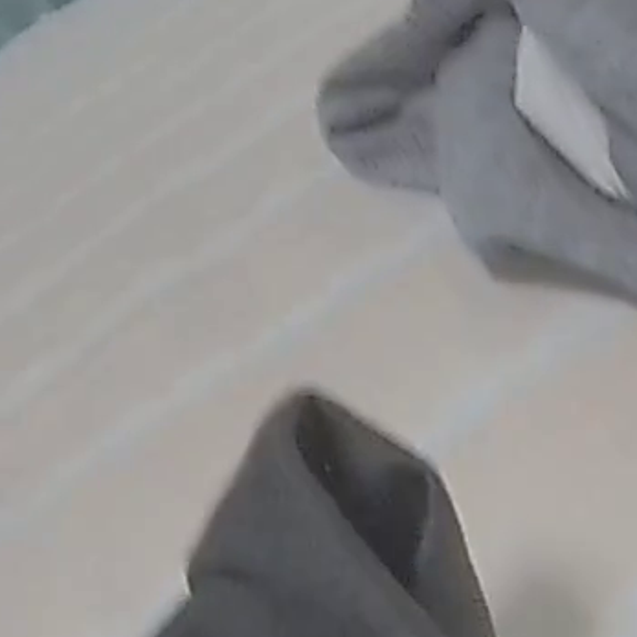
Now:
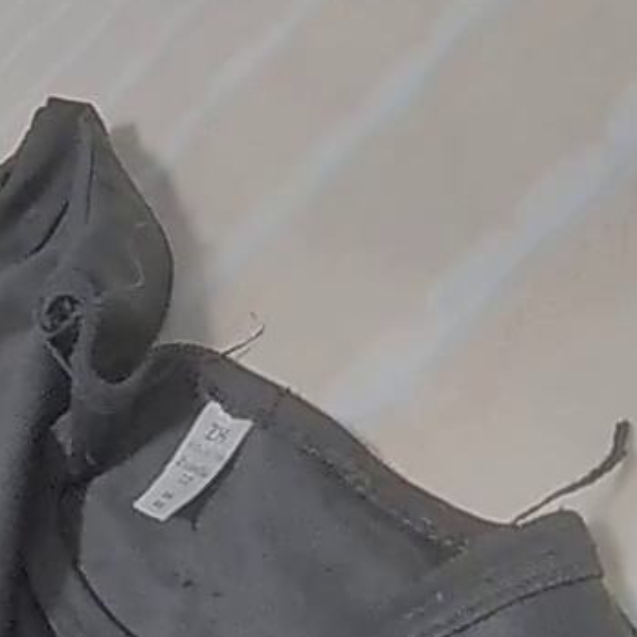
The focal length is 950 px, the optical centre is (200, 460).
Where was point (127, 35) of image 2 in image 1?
[380, 361]
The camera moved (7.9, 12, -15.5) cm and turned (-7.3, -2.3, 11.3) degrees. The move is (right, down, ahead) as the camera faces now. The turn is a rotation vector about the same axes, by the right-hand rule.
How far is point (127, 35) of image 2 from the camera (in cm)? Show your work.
In image 1: (380, 361)
Lens distortion: too large to triangulate
Estimated depth ≈ 39.6 cm
